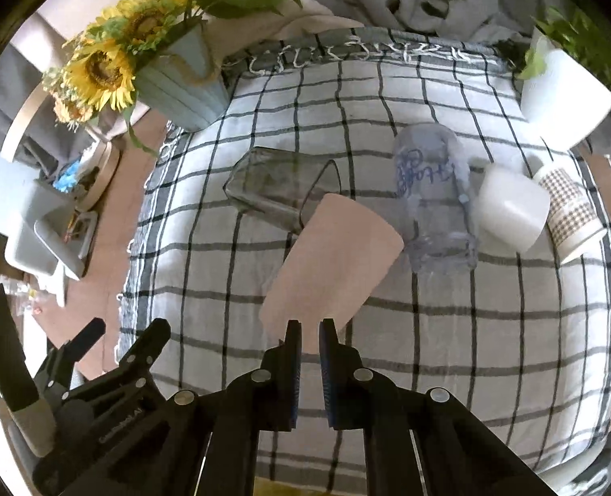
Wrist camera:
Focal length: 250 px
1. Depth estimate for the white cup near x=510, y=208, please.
Approximately 143 mm
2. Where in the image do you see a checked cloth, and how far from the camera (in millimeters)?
x=445, y=349, 175 mm
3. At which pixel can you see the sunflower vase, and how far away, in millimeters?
x=183, y=87, 251 mm
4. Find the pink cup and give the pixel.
x=332, y=261
